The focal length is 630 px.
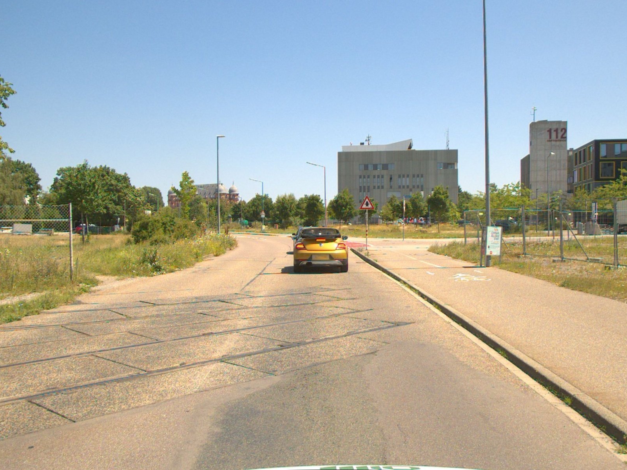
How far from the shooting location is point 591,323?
8.93 meters

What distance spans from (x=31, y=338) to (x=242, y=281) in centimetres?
899

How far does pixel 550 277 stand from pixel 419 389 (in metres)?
10.6

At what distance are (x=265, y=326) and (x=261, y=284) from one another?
712cm

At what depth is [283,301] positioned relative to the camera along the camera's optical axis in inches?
511

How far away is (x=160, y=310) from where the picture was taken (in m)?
11.7

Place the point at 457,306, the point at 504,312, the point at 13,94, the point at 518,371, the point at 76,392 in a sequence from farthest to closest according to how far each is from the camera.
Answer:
the point at 13,94, the point at 457,306, the point at 504,312, the point at 518,371, the point at 76,392

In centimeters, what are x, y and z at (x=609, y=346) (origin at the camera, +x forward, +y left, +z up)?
(741, -352, -127)

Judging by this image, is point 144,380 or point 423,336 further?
point 423,336

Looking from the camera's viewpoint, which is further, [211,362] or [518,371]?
[211,362]

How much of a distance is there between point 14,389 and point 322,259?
13.8 metres

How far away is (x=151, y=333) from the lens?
30.6 ft

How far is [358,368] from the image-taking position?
686 centimetres

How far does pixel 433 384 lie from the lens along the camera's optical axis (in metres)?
6.11

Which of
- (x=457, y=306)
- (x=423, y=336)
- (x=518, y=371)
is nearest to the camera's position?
(x=518, y=371)

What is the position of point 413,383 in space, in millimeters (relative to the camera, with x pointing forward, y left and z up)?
(6078, -963, -1367)

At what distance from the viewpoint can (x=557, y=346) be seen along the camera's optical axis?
741cm

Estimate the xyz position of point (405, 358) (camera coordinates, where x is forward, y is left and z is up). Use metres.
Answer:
(7.31, -1.06, -1.37)

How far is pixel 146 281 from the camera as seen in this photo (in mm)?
18156

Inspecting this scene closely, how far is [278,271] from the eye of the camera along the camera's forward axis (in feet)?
71.0

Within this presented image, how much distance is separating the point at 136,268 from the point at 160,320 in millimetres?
10343

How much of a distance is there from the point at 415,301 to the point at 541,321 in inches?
147

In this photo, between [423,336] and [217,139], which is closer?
[423,336]
